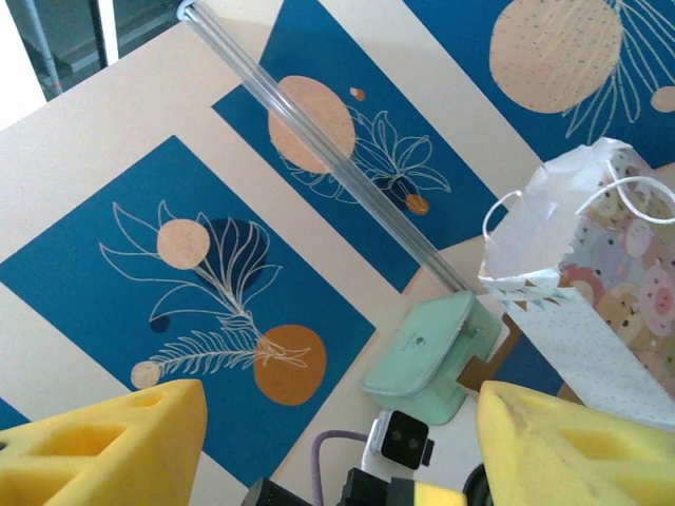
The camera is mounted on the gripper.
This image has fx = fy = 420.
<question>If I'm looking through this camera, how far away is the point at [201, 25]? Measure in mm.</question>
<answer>Depth: 913 millimeters.</answer>
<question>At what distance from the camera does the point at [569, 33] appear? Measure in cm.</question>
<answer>The camera is 53.7 centimeters from the point at [569, 33].</answer>
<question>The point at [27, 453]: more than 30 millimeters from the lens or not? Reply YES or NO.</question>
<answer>YES</answer>
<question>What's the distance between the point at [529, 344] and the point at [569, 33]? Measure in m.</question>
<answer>I get 0.479 meters.</answer>
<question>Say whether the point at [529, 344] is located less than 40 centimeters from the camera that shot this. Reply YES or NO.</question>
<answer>NO</answer>
